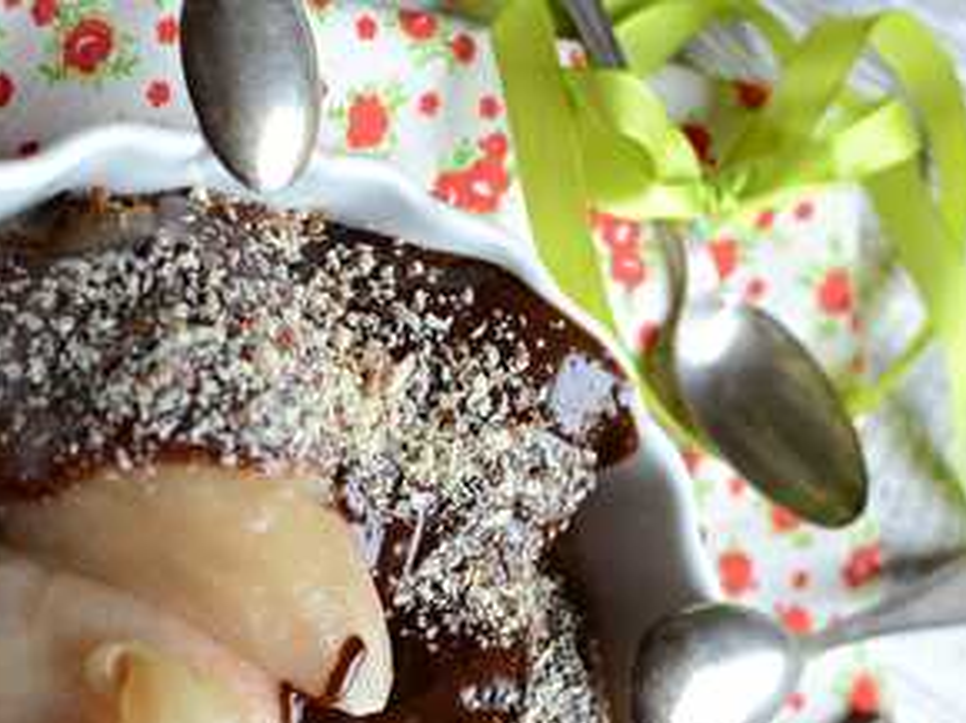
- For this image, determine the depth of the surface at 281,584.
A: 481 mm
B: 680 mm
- B
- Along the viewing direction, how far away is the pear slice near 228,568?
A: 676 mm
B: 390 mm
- A
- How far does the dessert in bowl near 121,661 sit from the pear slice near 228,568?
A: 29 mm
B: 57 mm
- A
